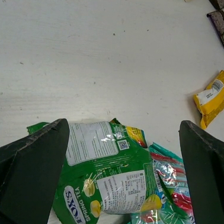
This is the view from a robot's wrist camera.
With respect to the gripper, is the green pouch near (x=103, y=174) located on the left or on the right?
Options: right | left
left
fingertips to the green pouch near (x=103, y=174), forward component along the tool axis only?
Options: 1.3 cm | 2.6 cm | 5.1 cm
1.3 cm
